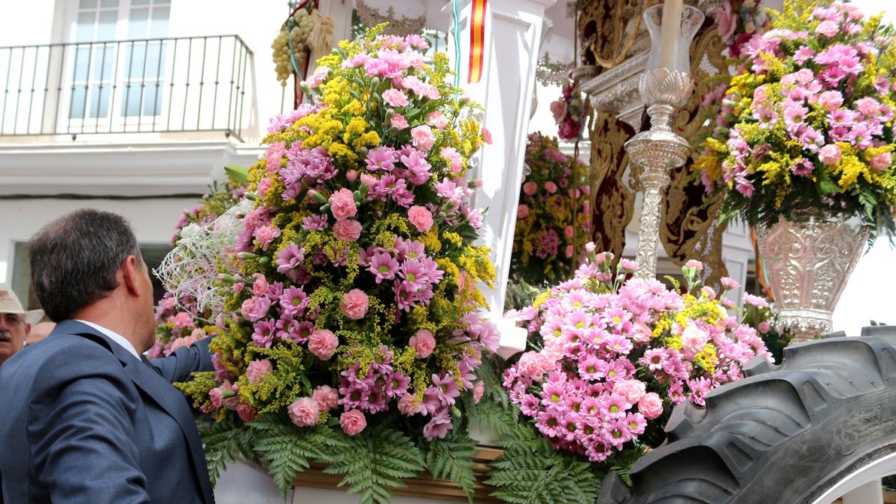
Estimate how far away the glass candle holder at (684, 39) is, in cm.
290.6
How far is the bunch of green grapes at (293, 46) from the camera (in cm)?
468.8
